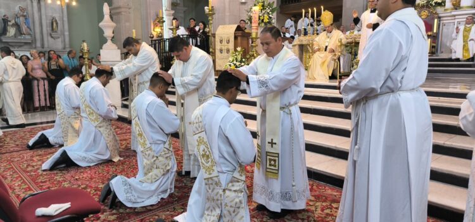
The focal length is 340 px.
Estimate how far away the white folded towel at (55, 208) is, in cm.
243.4
